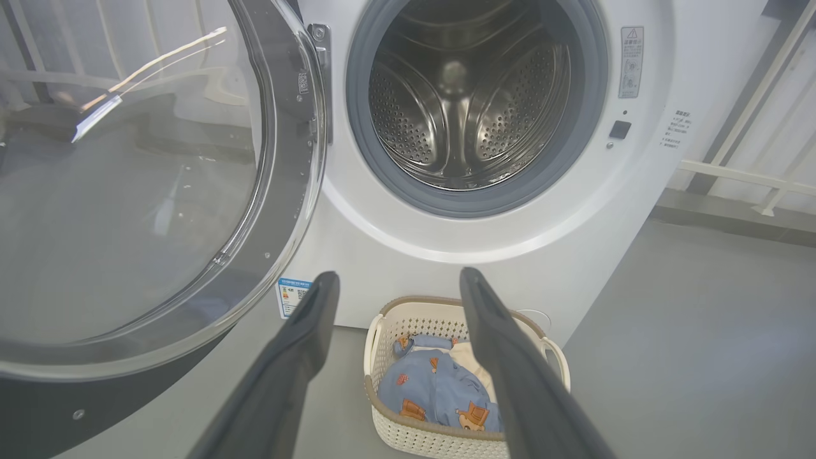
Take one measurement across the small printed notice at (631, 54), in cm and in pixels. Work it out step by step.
Physical span ≈ 7.8 cm
Edge pixels: (630, 97), (633, 27)
Span in pixels = sqrt((633 - 630)^2 + (97 - 27)^2) = 70 px
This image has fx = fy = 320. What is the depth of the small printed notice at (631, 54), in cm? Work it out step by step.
Distance = focal length * physical span / span in pixels = 320 * 7.8 / 70 = 35.7 cm
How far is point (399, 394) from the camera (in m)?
0.49
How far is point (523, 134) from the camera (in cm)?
45.7
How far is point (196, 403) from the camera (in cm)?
50.1
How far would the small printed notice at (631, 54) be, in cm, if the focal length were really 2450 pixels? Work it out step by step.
Distance = focal length * physical span / span in pixels = 2450 * 7.8 / 70 = 273.0 cm
